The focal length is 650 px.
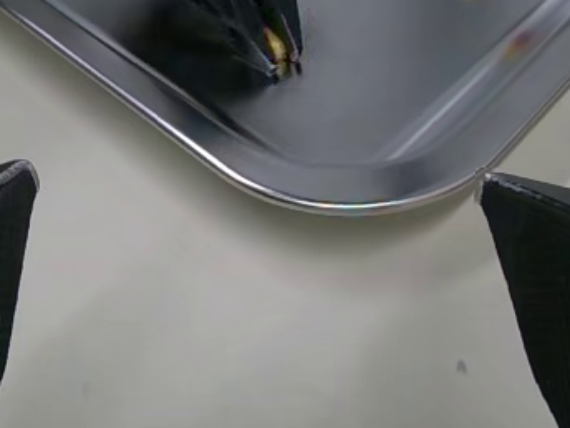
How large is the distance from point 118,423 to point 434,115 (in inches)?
4.81

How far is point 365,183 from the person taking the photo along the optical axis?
0.16m

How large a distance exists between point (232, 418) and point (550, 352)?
78mm

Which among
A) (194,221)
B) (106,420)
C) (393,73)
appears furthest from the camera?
(393,73)

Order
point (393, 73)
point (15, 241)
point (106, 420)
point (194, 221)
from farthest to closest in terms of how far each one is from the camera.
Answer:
point (393, 73)
point (194, 221)
point (106, 420)
point (15, 241)

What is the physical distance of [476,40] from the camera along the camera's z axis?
0.22 metres

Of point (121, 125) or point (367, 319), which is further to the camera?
point (121, 125)

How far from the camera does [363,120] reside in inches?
7.76

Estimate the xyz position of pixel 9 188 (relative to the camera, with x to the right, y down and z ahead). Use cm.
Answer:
(-3.8, -0.3, 8.7)

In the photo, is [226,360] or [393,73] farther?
[393,73]

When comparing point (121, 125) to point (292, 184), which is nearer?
point (292, 184)

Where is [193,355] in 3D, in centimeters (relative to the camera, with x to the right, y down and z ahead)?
(-2.2, 3.3, 15.5)

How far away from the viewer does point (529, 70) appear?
6.97 inches

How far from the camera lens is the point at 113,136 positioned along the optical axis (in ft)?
0.64

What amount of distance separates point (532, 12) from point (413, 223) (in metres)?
0.10

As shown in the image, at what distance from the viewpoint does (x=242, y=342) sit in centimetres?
15.6

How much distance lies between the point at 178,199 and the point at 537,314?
110mm

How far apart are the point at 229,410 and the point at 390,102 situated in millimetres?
104

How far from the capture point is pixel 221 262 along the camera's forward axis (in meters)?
0.17

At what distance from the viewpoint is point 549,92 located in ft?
0.56

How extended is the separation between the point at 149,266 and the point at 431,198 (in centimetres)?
7.2

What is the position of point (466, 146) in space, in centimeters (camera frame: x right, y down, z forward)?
(4.3, -1.7, 16.1)

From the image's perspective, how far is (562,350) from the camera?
8.6 centimetres
